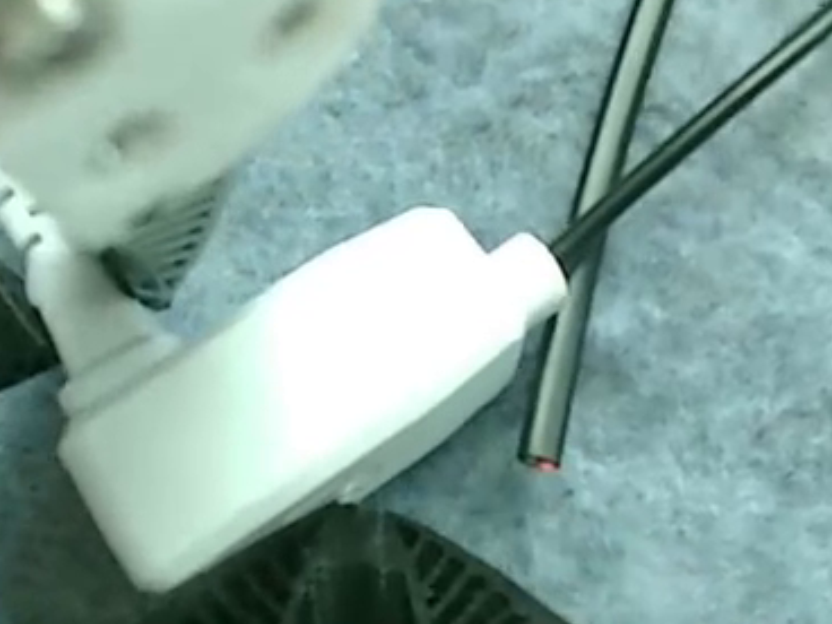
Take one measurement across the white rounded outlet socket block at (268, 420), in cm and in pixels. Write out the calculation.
Real size ≈ 6.1 cm
Opposite edges: (99, 526), (546, 247)
Size in pixels = sqrt((546 - 99)^2 + (526 - 247)^2) = 527 px
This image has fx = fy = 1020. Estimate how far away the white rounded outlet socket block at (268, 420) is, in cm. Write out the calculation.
Distance = focal length * real size / size in pixels = 1020 * 6.1 / 527 = 11.8 cm
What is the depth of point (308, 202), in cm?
14.2
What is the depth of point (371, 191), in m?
0.14
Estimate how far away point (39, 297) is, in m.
0.12
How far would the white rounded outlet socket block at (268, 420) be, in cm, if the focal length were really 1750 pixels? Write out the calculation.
Distance = focal length * real size / size in pixels = 1750 * 6.1 / 527 = 20.3 cm
